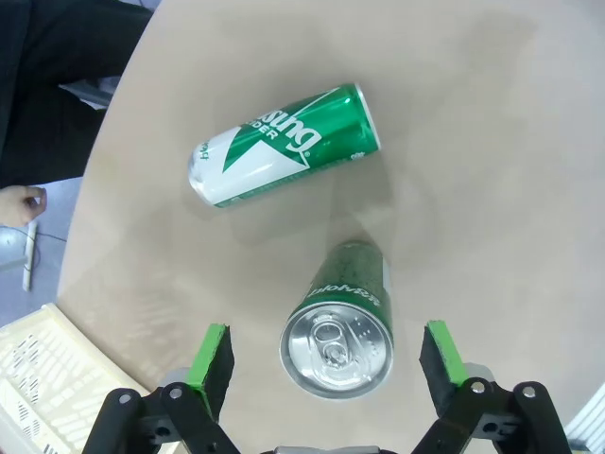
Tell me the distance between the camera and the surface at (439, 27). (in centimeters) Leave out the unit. 22.2
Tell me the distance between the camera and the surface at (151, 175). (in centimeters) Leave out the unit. 29.9
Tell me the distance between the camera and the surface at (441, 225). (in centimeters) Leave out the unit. 25.0
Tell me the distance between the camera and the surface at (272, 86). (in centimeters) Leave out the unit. 26.1
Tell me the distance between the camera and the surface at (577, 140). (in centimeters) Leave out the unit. 21.0
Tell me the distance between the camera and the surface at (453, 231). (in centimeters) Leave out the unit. 24.8
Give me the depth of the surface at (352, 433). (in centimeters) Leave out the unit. 30.1
